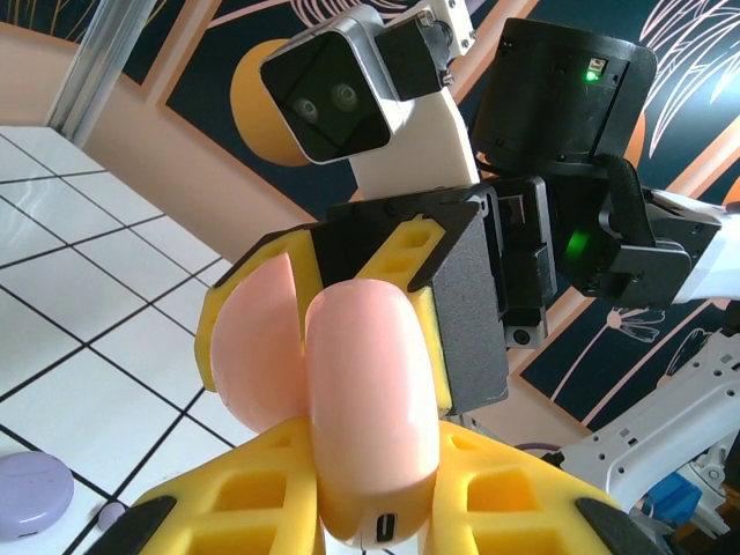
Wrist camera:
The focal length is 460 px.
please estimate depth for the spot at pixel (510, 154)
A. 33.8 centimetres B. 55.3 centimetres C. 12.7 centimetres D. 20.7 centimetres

D

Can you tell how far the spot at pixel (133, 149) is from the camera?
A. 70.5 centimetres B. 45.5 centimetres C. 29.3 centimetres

A

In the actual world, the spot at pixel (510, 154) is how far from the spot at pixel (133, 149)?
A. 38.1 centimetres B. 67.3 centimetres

B

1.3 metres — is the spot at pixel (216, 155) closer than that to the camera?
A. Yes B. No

A

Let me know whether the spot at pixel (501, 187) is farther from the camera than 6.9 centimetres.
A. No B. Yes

B

